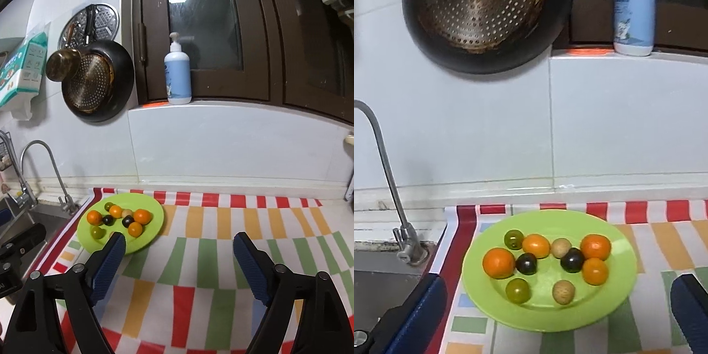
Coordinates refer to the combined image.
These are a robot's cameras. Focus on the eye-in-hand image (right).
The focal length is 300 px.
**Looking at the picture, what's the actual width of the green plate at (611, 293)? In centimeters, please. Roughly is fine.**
Roughly 22 cm.

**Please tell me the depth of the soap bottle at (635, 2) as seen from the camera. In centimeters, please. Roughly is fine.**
The soap bottle at (635, 2) sits about 34 cm away.

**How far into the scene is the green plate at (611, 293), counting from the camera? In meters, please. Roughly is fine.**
0.33 m, roughly.

